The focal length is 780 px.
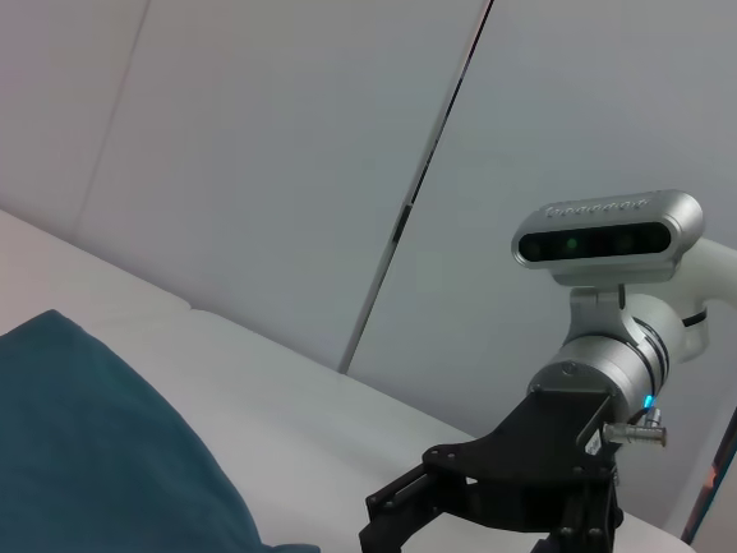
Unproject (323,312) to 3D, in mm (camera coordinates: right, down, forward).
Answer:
(-50, 40, 868)

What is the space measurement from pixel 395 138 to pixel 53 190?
1.458ft

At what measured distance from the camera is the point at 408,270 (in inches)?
32.79

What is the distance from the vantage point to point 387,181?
0.831m

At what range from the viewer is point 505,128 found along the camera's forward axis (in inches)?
31.02

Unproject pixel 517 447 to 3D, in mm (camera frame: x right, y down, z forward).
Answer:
(67, 77, 352)

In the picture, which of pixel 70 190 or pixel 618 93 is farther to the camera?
pixel 70 190

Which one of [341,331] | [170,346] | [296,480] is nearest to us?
[296,480]

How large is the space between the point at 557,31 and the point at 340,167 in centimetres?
26.0

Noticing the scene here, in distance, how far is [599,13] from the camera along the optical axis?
0.754 m

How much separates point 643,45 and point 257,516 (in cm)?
55.6

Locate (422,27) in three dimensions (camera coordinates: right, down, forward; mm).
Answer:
(55, -257, 807)

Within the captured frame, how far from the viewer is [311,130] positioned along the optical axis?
854 mm

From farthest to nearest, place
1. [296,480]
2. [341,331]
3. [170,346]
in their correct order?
[341,331] → [170,346] → [296,480]

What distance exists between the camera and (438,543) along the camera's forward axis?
0.555 metres

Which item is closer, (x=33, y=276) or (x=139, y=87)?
(x=33, y=276)

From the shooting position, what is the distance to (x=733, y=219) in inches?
28.85

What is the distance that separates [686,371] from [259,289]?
0.458m

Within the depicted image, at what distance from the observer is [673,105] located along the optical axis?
2.429 feet

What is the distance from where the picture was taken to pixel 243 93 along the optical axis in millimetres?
878

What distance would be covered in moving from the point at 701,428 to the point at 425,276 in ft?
1.012

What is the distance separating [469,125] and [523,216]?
0.108 metres

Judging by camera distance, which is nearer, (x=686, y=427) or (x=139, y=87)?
(x=686, y=427)
